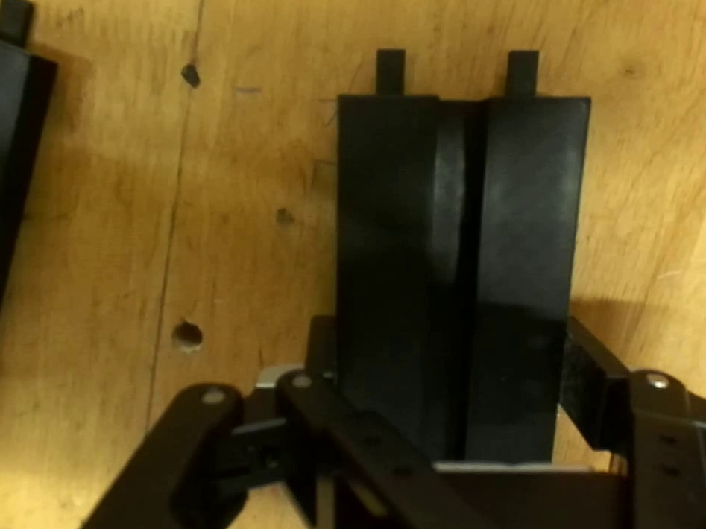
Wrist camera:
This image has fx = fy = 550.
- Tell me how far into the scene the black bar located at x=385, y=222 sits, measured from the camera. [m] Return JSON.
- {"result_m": 0.137}
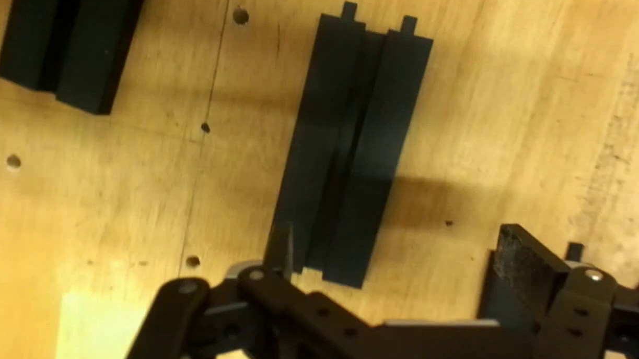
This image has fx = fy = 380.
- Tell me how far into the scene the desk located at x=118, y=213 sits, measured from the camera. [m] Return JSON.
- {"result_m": 0.251}
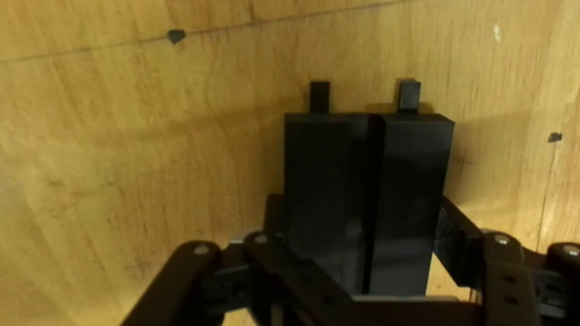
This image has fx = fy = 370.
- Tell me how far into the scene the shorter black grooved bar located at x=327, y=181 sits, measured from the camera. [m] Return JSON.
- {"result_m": 0.146}
